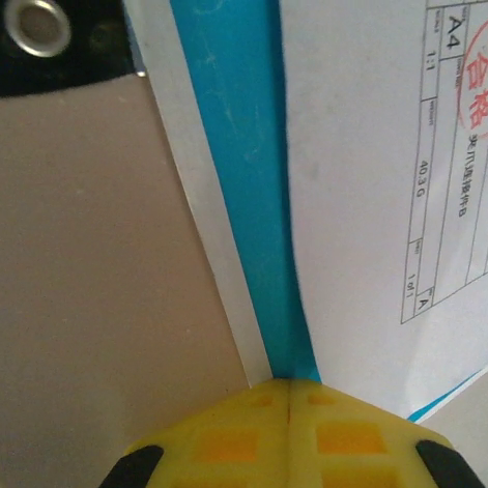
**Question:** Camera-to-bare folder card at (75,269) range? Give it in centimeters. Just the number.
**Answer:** 5.8

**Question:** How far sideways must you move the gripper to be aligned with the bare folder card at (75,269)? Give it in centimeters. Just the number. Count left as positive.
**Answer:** +3.1

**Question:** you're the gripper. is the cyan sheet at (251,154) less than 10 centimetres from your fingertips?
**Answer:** yes

